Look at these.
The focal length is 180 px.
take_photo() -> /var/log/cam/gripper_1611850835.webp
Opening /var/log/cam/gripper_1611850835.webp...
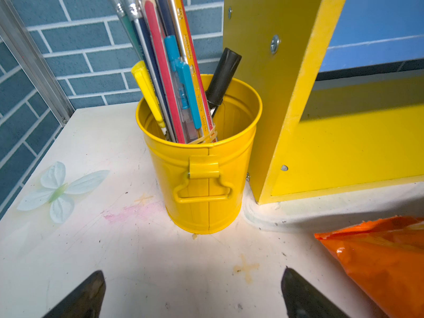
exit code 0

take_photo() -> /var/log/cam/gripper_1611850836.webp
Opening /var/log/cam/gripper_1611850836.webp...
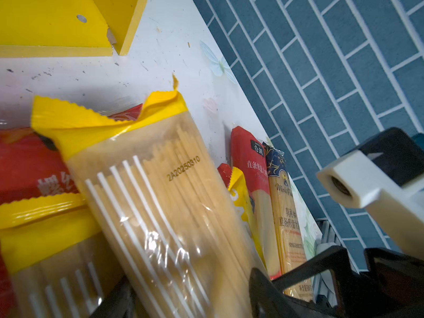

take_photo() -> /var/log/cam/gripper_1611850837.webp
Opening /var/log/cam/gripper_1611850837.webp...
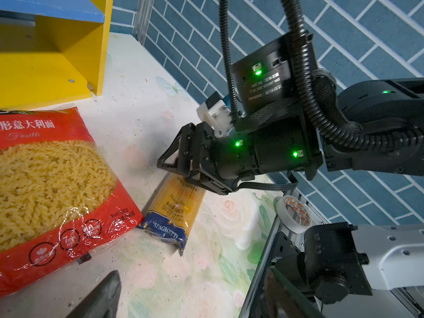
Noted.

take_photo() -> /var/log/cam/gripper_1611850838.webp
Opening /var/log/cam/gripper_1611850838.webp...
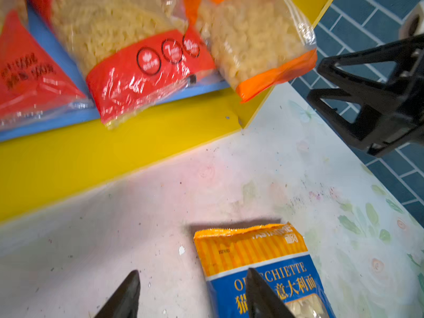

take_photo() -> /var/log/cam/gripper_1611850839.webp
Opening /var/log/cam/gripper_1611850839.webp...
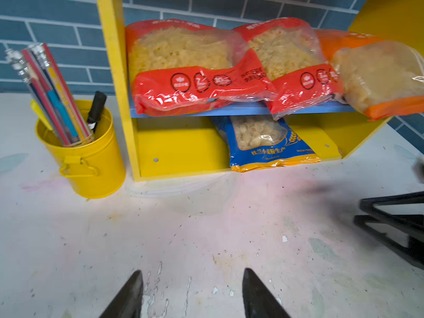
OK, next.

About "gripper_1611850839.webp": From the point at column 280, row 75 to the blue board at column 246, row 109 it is 6.2 cm.
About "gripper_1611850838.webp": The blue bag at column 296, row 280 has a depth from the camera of 25.0 cm.
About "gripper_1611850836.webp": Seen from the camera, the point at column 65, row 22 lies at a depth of 18.5 cm.
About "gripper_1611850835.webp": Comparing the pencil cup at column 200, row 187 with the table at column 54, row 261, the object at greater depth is the table.
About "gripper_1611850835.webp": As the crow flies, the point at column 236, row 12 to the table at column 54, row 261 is 31.6 cm.
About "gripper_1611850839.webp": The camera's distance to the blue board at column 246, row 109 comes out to 27.6 cm.
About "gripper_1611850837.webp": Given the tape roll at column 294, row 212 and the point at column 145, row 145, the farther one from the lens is the tape roll at column 294, row 212.
